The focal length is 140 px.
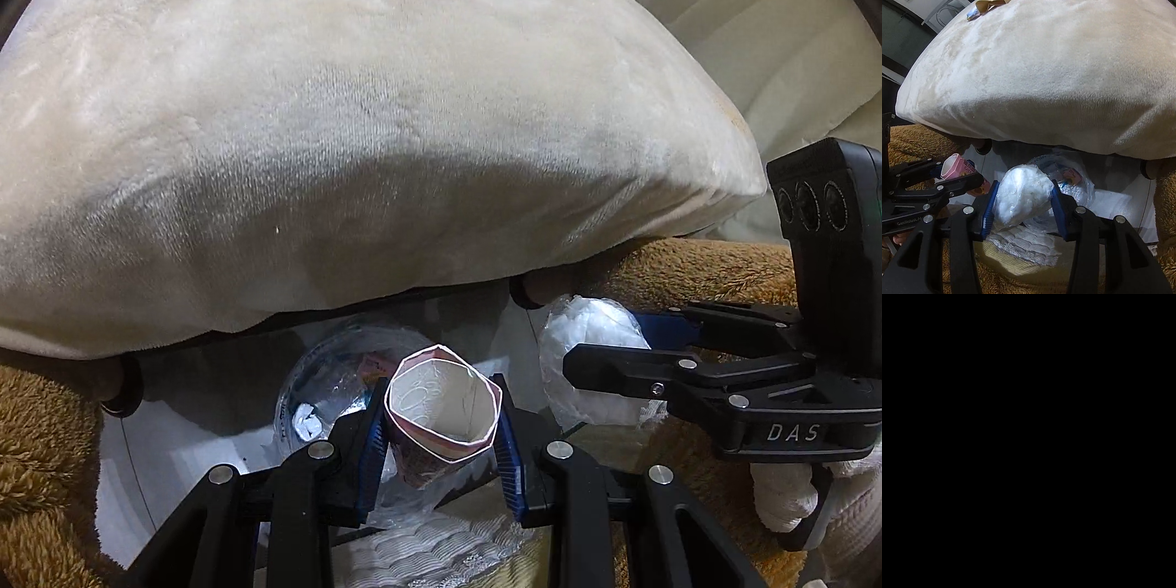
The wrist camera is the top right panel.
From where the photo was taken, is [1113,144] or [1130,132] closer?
[1130,132]

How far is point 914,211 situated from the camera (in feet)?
0.233

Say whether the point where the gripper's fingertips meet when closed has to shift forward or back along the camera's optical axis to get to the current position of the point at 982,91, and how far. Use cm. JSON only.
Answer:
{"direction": "forward", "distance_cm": 2.3}

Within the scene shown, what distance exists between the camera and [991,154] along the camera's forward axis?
0.695 meters

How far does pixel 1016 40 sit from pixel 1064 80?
81mm

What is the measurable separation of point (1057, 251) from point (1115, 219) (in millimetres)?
323

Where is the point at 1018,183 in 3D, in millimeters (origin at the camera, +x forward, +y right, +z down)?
(100, -8, 27)

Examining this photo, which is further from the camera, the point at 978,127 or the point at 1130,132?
the point at 978,127

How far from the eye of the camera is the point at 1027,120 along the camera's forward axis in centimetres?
17.8

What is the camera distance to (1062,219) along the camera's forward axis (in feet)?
0.237

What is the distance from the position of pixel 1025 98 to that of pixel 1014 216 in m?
0.109

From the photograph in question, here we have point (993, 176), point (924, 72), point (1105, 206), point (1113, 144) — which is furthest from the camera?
point (993, 176)

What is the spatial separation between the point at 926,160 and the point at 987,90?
0.429ft

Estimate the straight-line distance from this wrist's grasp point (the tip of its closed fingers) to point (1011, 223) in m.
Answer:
0.041

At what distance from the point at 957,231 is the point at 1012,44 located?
0.589 ft

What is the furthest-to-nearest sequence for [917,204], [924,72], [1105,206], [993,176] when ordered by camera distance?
[993,176] → [1105,206] → [924,72] → [917,204]

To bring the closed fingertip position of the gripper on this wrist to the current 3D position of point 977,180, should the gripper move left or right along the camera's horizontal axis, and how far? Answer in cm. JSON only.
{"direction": "left", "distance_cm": 5.1}

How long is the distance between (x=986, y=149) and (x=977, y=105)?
1.479 feet

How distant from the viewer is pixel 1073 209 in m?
0.075

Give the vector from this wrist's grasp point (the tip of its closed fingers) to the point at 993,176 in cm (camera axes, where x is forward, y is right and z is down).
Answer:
(53.3, -17.0, 10.6)

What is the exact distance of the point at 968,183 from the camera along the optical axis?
12.9 cm

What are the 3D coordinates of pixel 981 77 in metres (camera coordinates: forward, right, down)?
(0.149, -0.058, -0.086)

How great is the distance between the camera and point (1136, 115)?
102 mm

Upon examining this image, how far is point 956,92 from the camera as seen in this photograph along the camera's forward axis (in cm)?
17.2

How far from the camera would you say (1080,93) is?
110mm

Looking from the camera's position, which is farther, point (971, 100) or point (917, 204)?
point (971, 100)

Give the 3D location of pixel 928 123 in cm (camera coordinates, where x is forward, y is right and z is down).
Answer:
(27.9, -24.9, -5.9)
